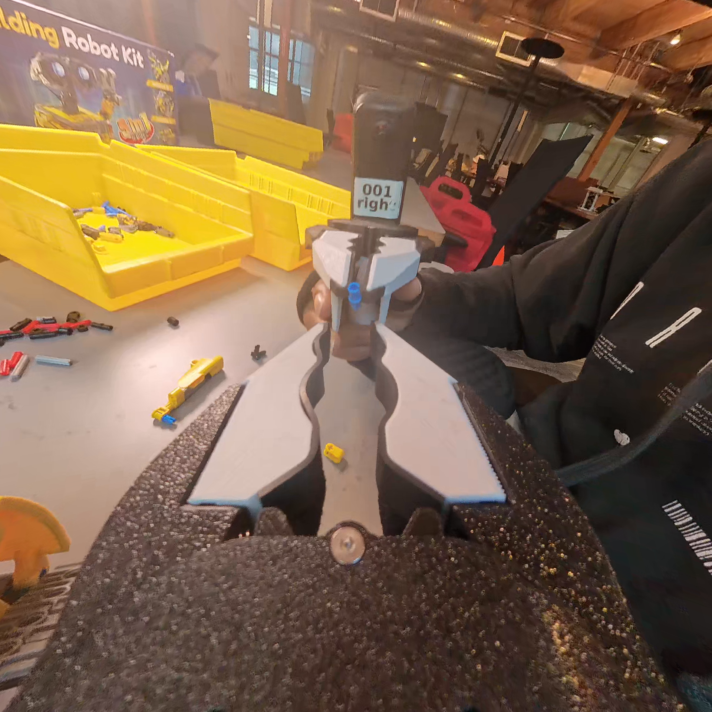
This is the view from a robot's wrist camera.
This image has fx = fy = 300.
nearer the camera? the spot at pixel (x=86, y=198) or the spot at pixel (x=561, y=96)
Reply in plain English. When the spot at pixel (x=86, y=198) and the spot at pixel (x=561, y=96) are compared by distance to the camera, the closer is the spot at pixel (x=86, y=198).
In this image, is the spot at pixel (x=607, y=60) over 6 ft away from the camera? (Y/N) Y.
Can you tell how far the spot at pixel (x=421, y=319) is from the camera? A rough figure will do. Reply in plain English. Seen from the camera, the spot at pixel (x=421, y=319) lies at a depth of 1 ft.
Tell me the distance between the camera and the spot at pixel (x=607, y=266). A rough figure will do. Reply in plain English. The spot at pixel (x=607, y=266) is at a depth of 1 ft.
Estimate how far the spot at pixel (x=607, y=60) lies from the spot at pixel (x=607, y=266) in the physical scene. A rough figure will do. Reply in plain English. The spot at pixel (x=607, y=60) lies at a distance from the spot at pixel (x=607, y=266) of about 23 ft.
